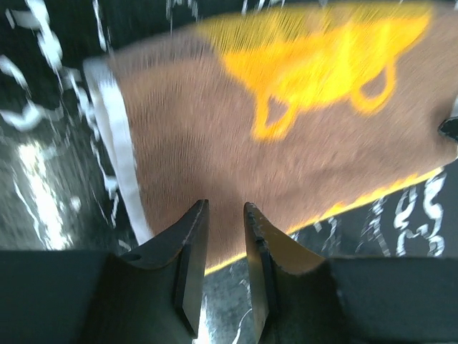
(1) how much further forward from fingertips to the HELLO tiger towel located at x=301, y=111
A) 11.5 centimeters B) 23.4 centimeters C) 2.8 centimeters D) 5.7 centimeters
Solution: D) 5.7 centimeters
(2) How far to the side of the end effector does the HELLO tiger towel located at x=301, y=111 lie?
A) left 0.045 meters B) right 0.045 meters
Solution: B) right 0.045 meters
